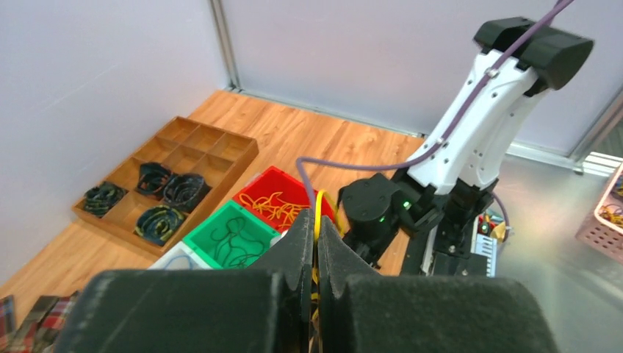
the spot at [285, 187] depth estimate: 688 mm
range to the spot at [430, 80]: 825 mm
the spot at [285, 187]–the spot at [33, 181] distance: 491 mm
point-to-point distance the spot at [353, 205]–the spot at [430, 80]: 594 mm
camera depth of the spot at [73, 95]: 634 mm
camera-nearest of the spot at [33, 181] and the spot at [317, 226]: the spot at [317, 226]
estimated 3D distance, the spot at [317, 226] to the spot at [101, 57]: 756 mm
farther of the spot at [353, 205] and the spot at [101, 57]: the spot at [101, 57]
